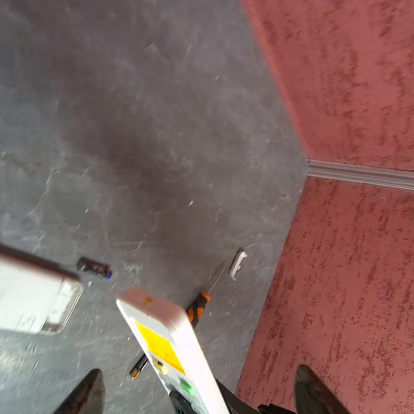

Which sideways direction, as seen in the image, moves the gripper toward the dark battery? left
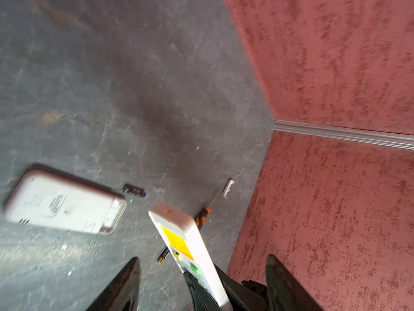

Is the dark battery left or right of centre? left
